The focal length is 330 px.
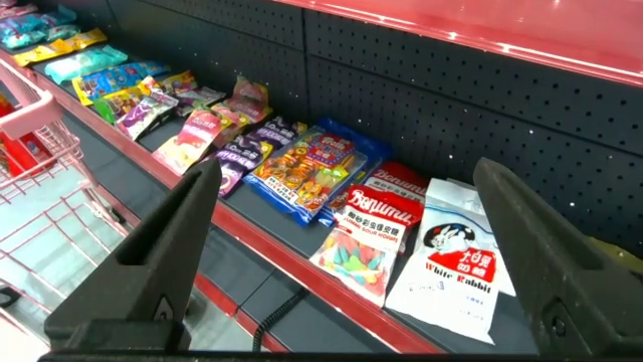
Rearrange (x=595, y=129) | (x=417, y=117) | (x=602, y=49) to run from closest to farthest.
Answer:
1. (x=602, y=49)
2. (x=595, y=129)
3. (x=417, y=117)

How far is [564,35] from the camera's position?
0.504ft

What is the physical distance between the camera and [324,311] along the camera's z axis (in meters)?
0.88

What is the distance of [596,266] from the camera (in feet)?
0.26

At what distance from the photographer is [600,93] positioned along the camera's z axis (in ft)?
1.37

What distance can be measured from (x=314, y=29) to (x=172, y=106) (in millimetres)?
408

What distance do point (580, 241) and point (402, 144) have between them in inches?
23.18

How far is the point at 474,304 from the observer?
1.461 ft

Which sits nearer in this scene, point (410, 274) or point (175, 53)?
point (410, 274)

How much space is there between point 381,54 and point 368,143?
0.568 ft

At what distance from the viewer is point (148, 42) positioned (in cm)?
101.2

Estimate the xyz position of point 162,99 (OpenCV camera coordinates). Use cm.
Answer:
(-39.9, -21.1, 82.7)

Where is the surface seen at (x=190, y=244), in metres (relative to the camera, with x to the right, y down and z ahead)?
(-0.039, 0.018, 0.097)

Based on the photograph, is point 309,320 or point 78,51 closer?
point 309,320

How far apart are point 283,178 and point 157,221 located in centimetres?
51.5

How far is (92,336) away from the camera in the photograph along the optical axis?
61 millimetres

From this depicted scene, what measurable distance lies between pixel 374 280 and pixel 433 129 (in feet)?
0.96

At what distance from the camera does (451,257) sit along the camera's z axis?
476mm

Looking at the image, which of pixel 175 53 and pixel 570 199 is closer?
pixel 570 199

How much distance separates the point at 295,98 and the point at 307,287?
1.423 ft

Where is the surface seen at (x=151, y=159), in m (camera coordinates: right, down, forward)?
(-0.371, -0.051, 0.719)

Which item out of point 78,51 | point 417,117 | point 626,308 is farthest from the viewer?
point 78,51

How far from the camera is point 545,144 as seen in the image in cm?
49.8
